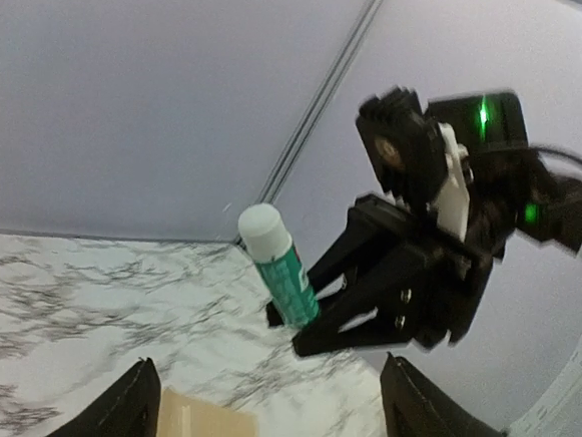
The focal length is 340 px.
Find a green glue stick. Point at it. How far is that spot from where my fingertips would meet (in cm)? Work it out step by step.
Where the fingertips would meet: pixel (270, 379), depth ≈ 9.3 cm
Green glue stick: pixel (266, 239), depth ≈ 13.3 cm
Forward = object depth − fingertip depth = 13.3 − 9.3 = 4.0 cm
Right of the fingertips ≈ -0.1 cm
Down from the fingertips ≈ -3.9 cm
Total distance = √(forward² + right² + down²) = √(4.0² + (-0.1)² + (-3.9)²) = 5.6 cm
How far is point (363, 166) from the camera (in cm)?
76.2
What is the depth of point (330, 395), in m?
0.492
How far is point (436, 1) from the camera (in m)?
0.663
